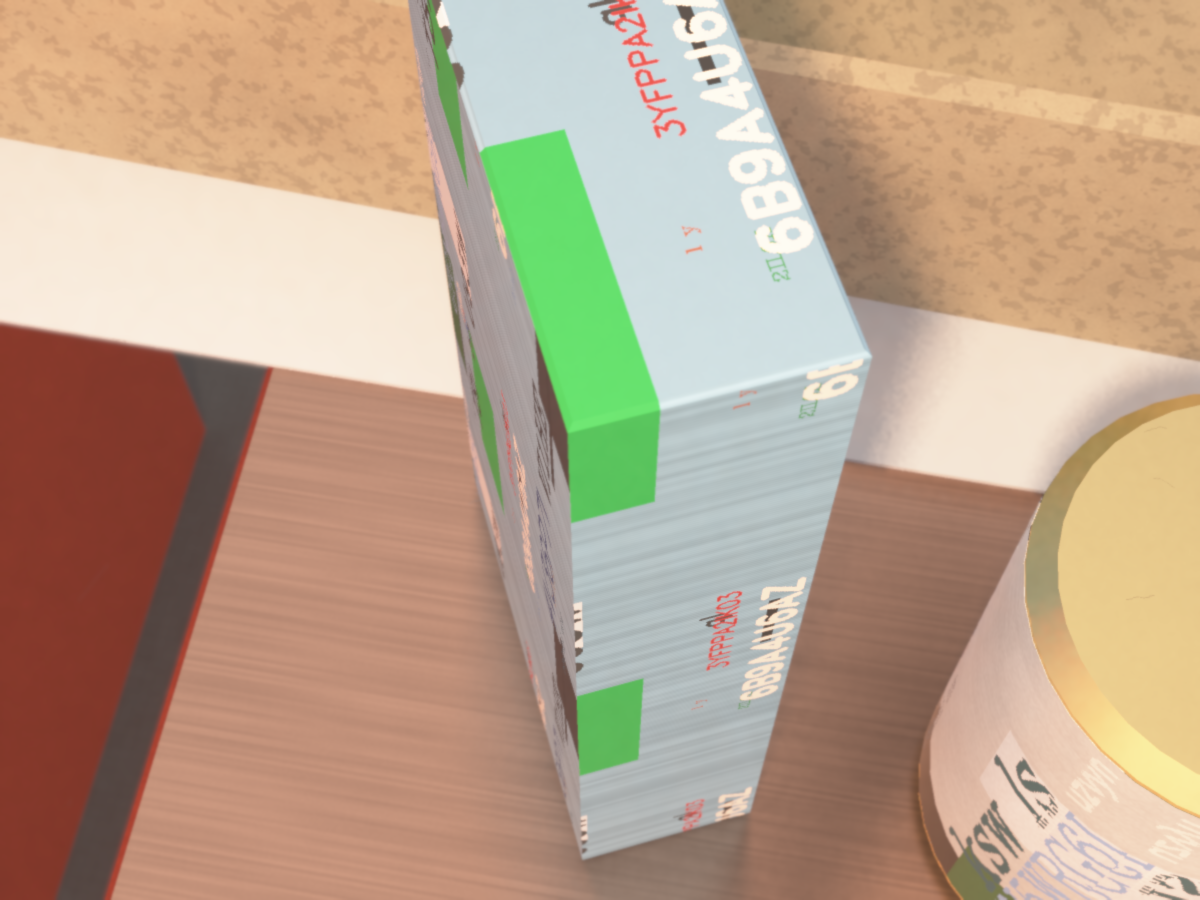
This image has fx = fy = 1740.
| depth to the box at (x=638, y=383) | 195 mm |
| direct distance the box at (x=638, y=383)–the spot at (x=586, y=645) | 66 mm |
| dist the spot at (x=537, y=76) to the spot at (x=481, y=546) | 186 mm |
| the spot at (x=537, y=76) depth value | 216 mm |
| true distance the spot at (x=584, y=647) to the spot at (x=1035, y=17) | 273 mm |
